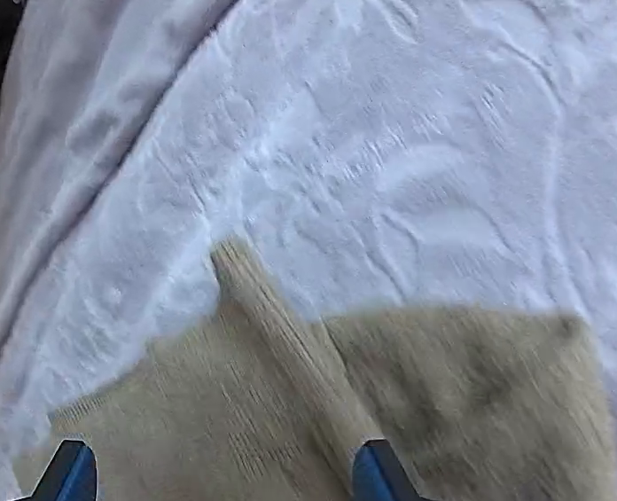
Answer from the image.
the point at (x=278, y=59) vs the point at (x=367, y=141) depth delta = 4 centimetres
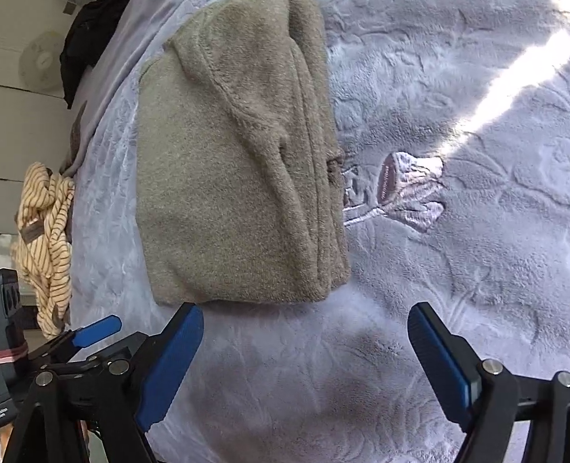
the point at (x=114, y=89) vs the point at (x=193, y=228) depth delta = 31 centimetres
